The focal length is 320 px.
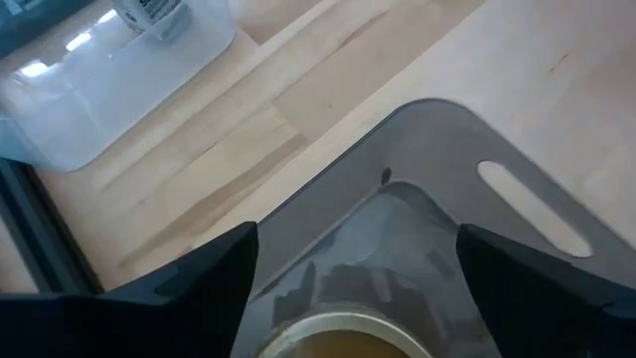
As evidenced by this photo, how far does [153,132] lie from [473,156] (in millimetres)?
232

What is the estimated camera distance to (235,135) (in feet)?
0.771

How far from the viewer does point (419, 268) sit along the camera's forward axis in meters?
0.200

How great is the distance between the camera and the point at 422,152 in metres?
0.222

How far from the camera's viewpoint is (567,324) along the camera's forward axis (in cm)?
6.3

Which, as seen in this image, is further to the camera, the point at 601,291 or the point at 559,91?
the point at 559,91

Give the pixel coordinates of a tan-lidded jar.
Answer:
(343, 339)

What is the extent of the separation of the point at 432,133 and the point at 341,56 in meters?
0.092

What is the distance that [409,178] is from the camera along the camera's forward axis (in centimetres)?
21.7

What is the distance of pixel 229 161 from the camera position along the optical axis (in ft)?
0.753

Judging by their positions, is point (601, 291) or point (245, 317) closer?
point (601, 291)

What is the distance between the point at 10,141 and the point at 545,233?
340 mm

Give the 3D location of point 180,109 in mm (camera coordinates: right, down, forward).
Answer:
(-107, -55, 244)

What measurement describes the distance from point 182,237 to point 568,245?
0.817ft

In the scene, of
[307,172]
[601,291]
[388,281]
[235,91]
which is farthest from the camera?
[235,91]

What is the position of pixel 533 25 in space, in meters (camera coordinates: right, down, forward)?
(0.164, -0.121, 0.246)

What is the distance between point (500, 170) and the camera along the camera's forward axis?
0.215 meters

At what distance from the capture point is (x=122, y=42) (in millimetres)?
264
